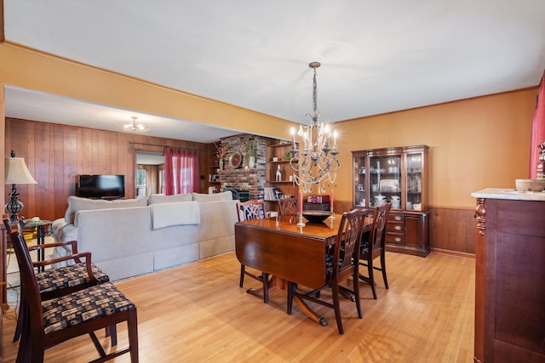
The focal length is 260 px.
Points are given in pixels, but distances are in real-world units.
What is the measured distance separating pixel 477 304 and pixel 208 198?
10.7ft

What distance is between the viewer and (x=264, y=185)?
6.16 meters

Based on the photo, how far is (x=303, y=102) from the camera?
3885mm

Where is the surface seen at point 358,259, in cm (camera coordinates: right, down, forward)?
(76, 69, 228)

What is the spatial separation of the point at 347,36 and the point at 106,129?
593 cm

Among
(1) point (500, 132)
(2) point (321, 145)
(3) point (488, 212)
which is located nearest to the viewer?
(3) point (488, 212)

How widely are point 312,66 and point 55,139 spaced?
5.72 m

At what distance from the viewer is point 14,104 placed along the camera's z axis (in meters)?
4.10

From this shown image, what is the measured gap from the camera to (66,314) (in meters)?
1.33

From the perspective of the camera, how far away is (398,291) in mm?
2648

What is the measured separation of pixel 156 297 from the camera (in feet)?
8.35

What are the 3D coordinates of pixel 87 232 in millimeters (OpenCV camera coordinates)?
(-1969, 543, 2736)

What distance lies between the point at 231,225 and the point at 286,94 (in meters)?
2.15

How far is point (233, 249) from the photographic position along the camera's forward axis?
4.12 meters

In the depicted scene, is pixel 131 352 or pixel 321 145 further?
pixel 321 145

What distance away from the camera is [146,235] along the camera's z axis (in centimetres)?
316

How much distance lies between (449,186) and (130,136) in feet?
22.4

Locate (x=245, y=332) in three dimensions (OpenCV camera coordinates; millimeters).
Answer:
(-204, 1152, 1956)

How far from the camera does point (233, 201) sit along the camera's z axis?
4.20 m

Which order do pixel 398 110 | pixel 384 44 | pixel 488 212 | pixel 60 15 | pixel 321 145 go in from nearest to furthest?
pixel 488 212 < pixel 60 15 < pixel 384 44 < pixel 321 145 < pixel 398 110

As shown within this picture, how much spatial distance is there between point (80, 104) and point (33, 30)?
2357 millimetres

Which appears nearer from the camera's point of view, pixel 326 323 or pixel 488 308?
pixel 488 308
